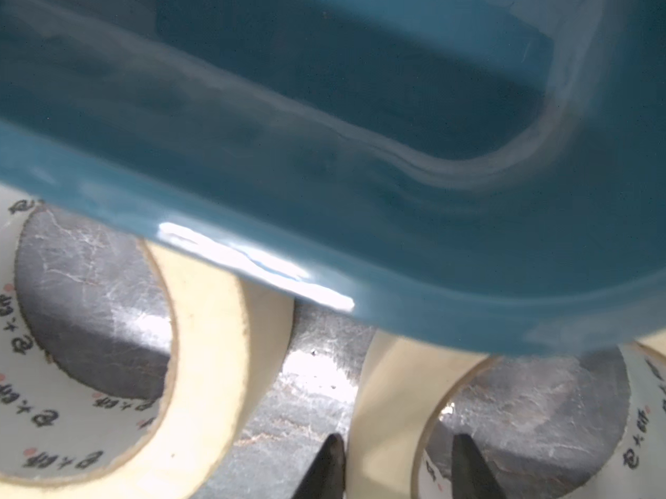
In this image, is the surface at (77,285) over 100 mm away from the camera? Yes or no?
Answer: Yes.
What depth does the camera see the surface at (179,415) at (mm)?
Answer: Roughly 97 mm from the viewpoint.
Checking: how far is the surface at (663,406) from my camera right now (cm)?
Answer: The surface at (663,406) sits about 9.3 cm away.
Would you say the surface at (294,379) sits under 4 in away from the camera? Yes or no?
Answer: No.
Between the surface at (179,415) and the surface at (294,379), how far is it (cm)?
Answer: ~4.1 cm
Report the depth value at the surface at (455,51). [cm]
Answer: About 10.2 cm.
